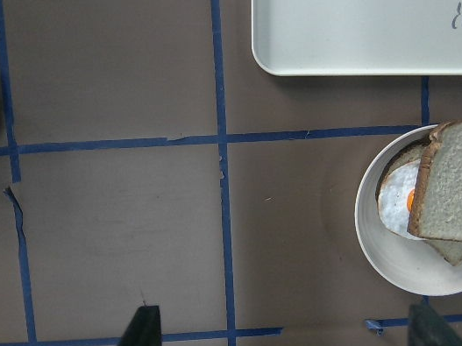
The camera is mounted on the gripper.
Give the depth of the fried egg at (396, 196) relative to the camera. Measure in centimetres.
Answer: 46.4
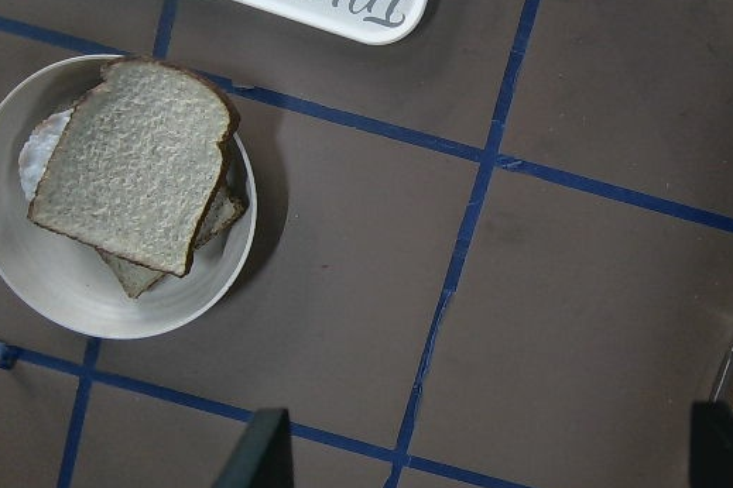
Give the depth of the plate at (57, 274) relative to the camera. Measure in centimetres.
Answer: 47.9
